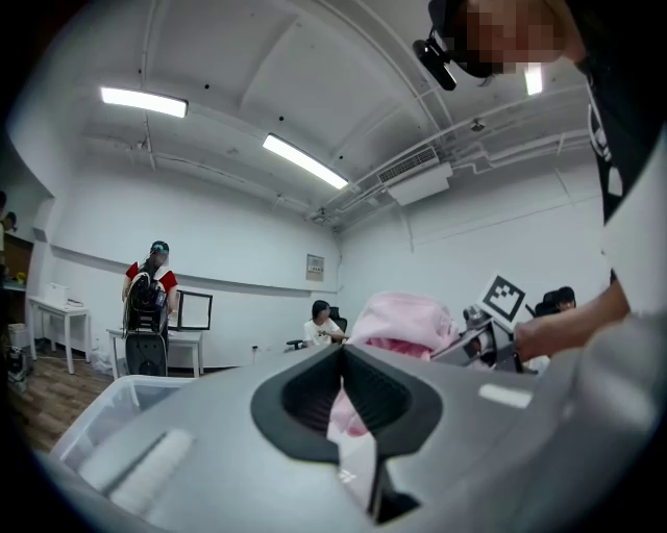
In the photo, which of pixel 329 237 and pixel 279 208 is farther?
pixel 329 237

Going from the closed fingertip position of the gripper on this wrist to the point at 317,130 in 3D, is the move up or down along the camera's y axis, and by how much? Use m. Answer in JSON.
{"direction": "up", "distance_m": 1.908}

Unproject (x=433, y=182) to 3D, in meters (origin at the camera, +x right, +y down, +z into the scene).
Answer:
(1.382, -1.205, 1.912)

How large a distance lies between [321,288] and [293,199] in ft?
6.078

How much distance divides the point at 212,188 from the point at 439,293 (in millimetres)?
3950

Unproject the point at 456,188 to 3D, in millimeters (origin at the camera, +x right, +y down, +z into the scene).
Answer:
(1939, -1250, 2035)

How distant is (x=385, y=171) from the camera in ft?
6.514

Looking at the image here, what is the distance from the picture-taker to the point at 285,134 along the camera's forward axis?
1677mm

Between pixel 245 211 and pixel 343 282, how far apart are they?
7.904ft

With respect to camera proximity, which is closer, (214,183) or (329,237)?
(214,183)

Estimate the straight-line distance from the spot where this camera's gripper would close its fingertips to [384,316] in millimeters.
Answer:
72

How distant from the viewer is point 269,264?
2.614 meters

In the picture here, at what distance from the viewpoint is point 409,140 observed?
1822 mm

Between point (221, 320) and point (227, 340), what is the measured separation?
1.129 feet

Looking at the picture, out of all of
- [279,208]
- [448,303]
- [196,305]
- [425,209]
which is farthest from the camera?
[279,208]

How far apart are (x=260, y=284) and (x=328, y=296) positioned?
59.55 inches

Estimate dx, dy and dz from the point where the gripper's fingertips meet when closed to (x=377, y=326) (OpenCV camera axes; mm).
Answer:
(35, 12, 49)

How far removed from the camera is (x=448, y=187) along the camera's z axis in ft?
6.446

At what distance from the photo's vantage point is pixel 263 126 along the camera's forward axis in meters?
1.456

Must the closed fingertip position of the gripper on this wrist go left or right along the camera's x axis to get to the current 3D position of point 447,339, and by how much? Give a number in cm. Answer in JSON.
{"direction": "right", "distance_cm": 13.3}

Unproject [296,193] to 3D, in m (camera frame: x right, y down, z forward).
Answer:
(-0.748, -1.333, 2.674)

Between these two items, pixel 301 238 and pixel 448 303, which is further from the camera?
pixel 301 238

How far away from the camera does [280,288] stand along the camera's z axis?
2.756 metres

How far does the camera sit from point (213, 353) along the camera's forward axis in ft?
5.964

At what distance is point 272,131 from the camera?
155.6cm

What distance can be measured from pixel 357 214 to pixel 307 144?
185.8 cm

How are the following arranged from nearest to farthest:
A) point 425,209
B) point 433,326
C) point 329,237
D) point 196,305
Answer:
1. point 433,326
2. point 196,305
3. point 425,209
4. point 329,237
